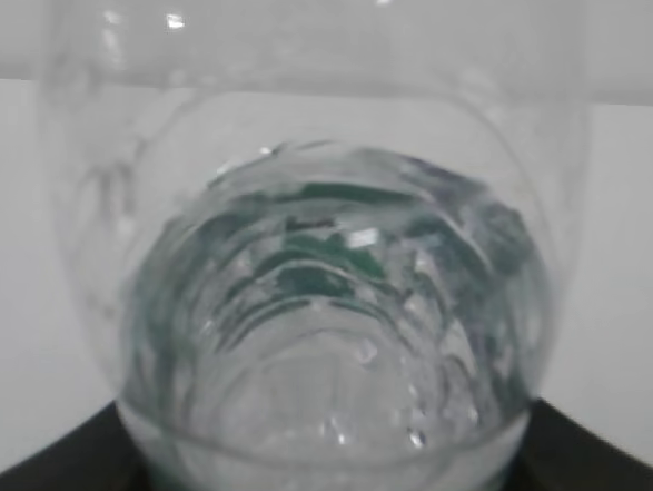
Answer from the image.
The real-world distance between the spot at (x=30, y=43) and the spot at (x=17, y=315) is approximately 283 millimetres.
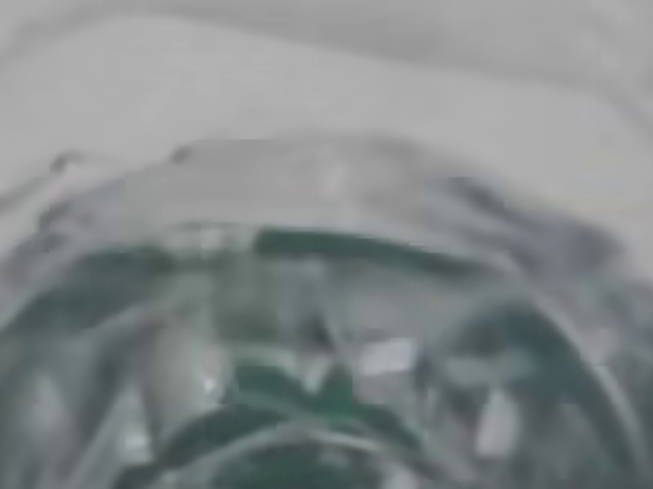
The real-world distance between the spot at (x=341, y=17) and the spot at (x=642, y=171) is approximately 128 millimetres.
